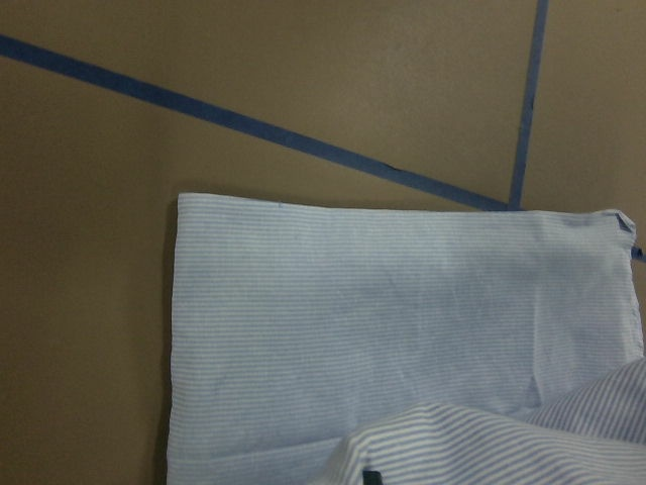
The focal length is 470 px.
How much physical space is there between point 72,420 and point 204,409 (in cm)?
6.4

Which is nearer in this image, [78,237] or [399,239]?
[78,237]

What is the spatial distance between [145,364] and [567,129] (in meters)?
0.33

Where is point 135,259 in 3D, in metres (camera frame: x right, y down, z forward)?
(-0.098, 0.007, 0.246)

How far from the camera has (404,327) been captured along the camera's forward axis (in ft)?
0.97

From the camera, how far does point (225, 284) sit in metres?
0.26

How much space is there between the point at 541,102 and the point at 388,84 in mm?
124

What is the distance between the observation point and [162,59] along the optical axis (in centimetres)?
25.5

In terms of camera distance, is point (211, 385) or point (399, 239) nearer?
point (211, 385)

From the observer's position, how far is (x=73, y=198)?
9.36 inches

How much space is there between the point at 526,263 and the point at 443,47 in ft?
0.51

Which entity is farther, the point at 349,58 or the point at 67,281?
the point at 349,58

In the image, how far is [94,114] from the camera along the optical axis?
0.24 m

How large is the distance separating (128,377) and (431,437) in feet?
0.51

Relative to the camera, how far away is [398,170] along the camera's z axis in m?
0.30

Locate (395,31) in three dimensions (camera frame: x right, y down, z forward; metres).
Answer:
(0.046, -0.138, 0.303)

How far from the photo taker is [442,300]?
11.85 inches

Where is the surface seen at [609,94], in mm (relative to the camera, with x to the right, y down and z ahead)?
(222, -117, 363)

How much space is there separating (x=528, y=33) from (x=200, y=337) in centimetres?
30.8

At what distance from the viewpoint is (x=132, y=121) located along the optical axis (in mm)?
249

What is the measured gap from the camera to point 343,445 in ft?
0.71
